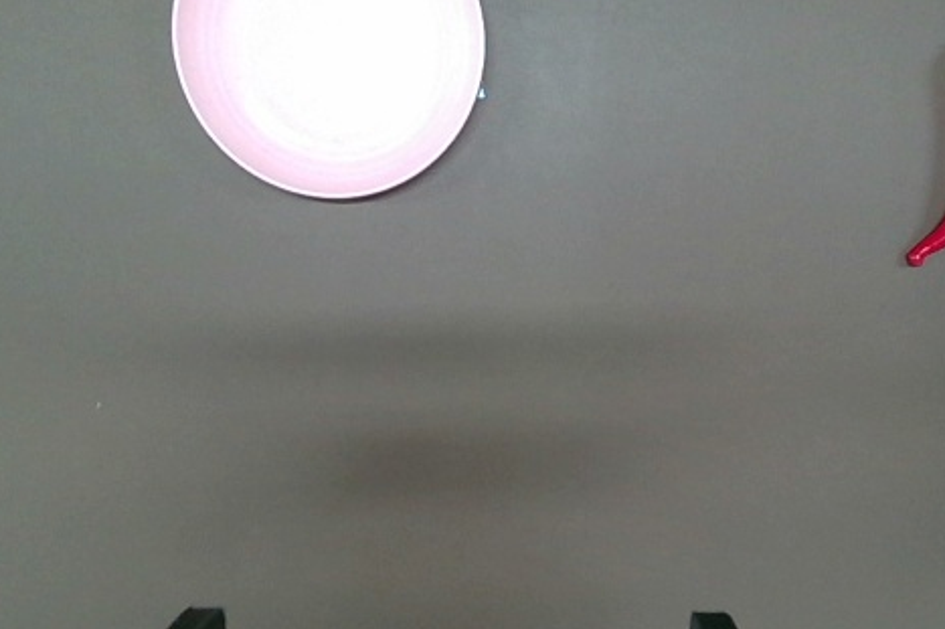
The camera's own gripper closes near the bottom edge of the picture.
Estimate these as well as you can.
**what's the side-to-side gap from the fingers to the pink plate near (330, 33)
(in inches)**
4.2 in to the left

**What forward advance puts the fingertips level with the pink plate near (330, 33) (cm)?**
36.9 cm

